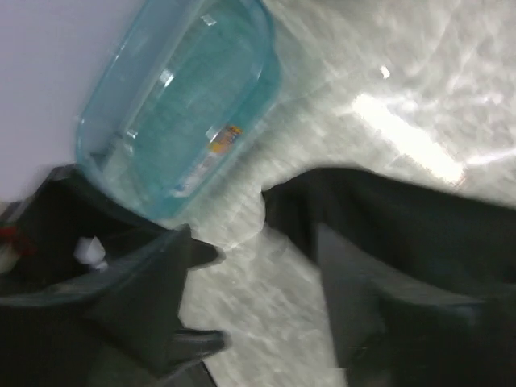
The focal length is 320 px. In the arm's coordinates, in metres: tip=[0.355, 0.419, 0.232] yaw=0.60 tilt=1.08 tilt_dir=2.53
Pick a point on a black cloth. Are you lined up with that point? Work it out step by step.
Black cloth: pixel (416, 261)
Where the gripper would land, going straight down: (372, 227)
Offset right in the picture ≈ 0.041 m
Offset up in the picture ≈ -0.032 m
Picture right, in the arm's axes = (cos(yaw), sin(yaw)) = (cos(0.60), sin(0.60)) = (0.825, 0.565)
Picture up, in the arm's axes = (-sin(yaw), cos(yaw)) = (-0.565, 0.825)
Move = offset right * picture right + offset up * picture up = 0.041 * (0.825, 0.565) + (-0.032) * (-0.565, 0.825) = (0.052, -0.003) m
Goal = tip + move = (0.355, 0.419) + (0.052, -0.003) = (0.407, 0.416) m
Length of the move = sqrt(0.052^2 + (-0.003)^2) = 0.052 m
Lined up (within 0.02 m)? 0.052 >= 0.02, so no
